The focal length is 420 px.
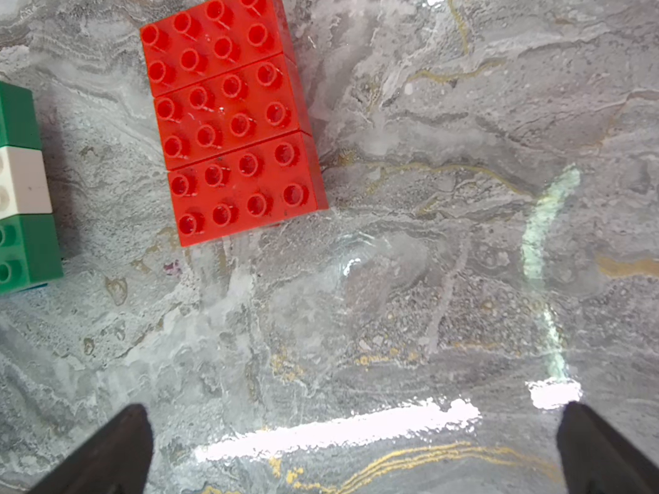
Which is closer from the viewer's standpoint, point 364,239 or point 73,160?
point 364,239

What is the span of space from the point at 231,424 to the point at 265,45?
0.574 feet

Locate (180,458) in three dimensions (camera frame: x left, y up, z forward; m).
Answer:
(0.077, -0.101, 0.240)

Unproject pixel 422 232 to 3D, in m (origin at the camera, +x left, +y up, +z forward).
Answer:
(-0.045, 0.007, 0.200)

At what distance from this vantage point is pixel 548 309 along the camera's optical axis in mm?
190

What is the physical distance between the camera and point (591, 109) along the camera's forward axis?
178mm

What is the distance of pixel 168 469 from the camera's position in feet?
0.796

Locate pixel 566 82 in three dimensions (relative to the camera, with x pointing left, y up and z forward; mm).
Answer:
(-108, 70, 179)

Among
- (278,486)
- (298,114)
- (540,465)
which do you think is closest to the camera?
(298,114)

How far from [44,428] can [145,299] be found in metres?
0.094

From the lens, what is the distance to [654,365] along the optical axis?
181mm

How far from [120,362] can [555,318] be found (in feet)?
0.733

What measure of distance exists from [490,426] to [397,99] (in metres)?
0.148

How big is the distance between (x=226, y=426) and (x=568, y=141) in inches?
8.34

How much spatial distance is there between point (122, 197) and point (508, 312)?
20.8 centimetres

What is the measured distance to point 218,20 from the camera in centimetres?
17.2

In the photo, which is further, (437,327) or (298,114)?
(437,327)

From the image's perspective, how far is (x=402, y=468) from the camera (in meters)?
0.211

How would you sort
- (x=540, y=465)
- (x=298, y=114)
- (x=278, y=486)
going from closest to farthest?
(x=298, y=114) → (x=540, y=465) → (x=278, y=486)

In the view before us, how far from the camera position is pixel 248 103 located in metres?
0.177

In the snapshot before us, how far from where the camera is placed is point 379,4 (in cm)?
19.7

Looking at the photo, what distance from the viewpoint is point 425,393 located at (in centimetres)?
20.6
